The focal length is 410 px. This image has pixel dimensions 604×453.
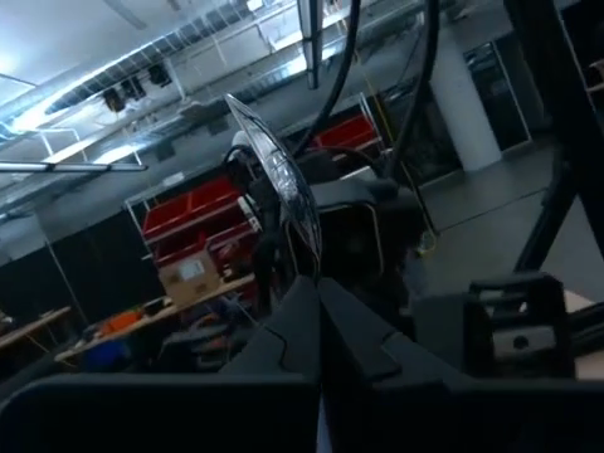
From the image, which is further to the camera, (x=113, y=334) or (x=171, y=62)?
(x=171, y=62)

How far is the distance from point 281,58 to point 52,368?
3.929 m

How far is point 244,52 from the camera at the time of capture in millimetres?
4689

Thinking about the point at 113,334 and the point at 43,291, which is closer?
the point at 113,334

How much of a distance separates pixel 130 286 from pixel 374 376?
15.338 ft

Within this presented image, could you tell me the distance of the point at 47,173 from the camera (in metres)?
4.401

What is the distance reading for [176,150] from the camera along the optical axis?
4.734 meters

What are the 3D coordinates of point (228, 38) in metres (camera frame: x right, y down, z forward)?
(-0.851, -2.168, 4.667)

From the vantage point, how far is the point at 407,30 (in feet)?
16.438

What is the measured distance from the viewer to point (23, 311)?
4.026 meters

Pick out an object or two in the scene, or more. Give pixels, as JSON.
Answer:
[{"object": "silver spoon", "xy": [281, 189]}]

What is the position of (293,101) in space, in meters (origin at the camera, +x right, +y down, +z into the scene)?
(-0.102, -1.494, 4.880)

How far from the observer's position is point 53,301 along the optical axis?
412.0cm

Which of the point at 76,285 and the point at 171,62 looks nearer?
the point at 76,285

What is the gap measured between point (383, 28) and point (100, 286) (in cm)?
433.6

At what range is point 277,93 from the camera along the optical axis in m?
4.860

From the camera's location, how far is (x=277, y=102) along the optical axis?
485.9 cm

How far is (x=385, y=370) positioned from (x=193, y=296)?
2750mm
